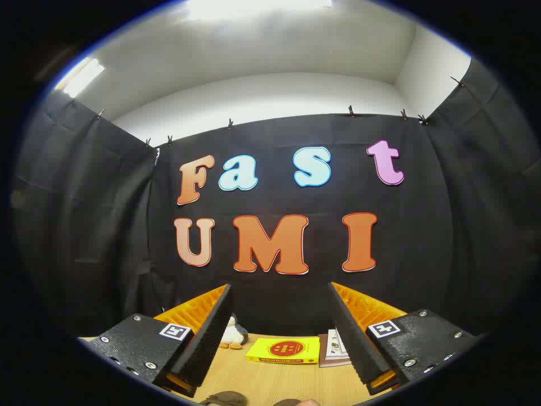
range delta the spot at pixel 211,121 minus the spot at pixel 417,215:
73.8 cm
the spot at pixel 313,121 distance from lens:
100.1 cm
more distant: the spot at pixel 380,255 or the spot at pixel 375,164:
the spot at pixel 375,164
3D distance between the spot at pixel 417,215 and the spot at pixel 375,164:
37.7 cm
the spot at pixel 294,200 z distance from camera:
89.3 cm
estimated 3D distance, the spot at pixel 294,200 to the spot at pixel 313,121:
58.2 cm
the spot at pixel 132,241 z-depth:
98.9 cm
